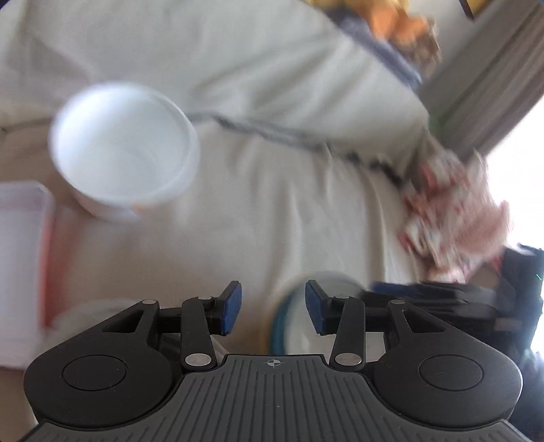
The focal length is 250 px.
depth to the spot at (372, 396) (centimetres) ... 4.5
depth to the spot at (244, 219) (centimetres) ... 33.1
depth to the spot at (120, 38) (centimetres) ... 24.7
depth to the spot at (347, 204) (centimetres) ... 49.4
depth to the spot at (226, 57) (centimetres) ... 35.5
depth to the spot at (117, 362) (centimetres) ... 5.3
